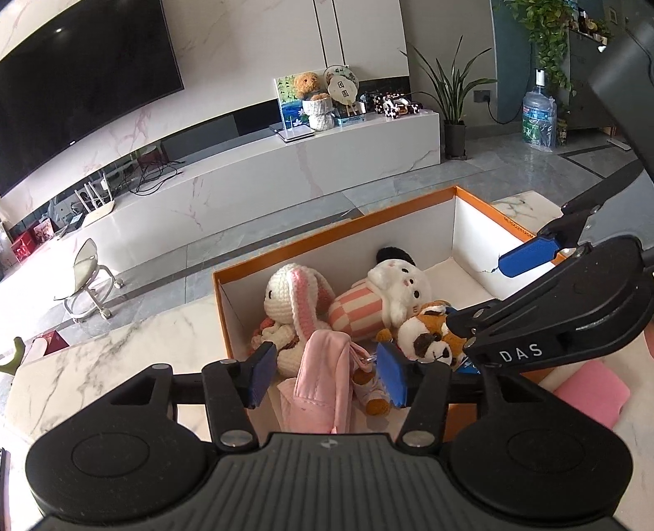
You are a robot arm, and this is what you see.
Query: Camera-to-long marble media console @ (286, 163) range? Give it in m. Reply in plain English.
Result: Roughly 1.32 m from the viewpoint.
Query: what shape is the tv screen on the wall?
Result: rectangular
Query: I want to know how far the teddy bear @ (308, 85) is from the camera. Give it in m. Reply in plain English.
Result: Roughly 1.26 m.
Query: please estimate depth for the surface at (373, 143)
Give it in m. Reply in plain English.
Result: It's 1.39 m away.
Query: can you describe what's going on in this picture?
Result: a black gripper with blue tips is reaching toward an open orange and white box of soft toys on a marble-patterned surface, and another similar gripper comes in from the right. behind it there's a long white marble console under a wall-mounted tv. potted plants and a big water bottle stand further back on the grey tiled floor.
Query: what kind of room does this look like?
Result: a living room
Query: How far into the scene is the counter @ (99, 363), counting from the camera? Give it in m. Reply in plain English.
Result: About 0.36 m.
